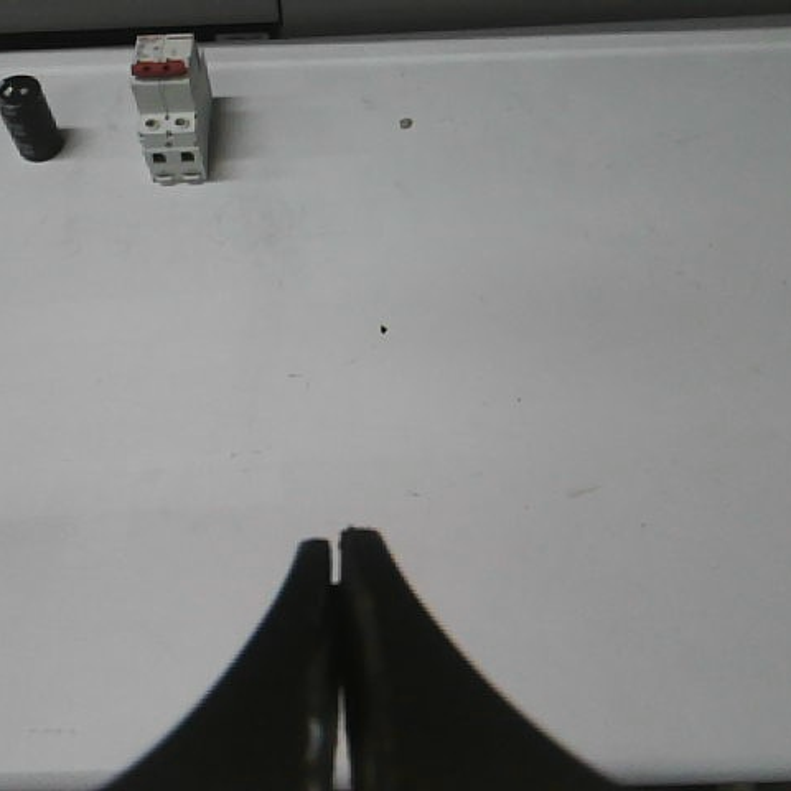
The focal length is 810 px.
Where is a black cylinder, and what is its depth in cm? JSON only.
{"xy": [20, 102], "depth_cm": 50.1}
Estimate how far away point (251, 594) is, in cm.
38.3
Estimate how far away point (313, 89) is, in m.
0.57
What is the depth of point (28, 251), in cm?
50.0
